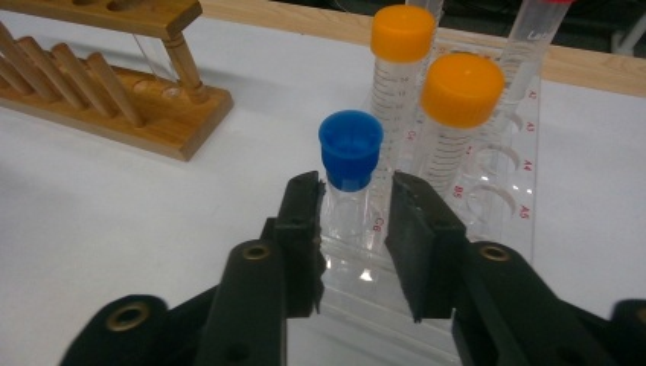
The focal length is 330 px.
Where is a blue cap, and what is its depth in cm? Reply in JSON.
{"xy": [351, 133], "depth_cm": 7.2}
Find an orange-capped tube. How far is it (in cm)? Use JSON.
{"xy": [465, 78], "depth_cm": 8.9}
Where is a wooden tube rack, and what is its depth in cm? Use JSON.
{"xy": [95, 105], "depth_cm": 24.0}
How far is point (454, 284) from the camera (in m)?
0.08
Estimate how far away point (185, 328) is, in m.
0.06
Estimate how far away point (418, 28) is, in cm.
10.7
